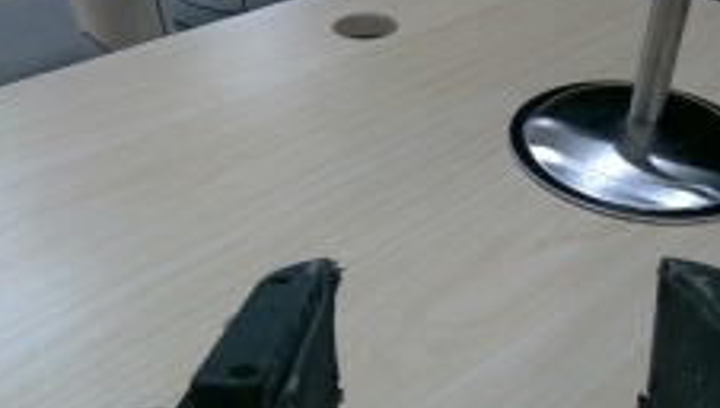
What's farther from the viewpoint: pixel (43,355) or pixel (237,4)?
Answer: pixel (237,4)
How far does the camera sit from pixel (313,205)?
Answer: 0.354 meters
Which is farther from the spot the photo was taken from, pixel (33,30) or pixel (590,176)?
Answer: pixel (33,30)
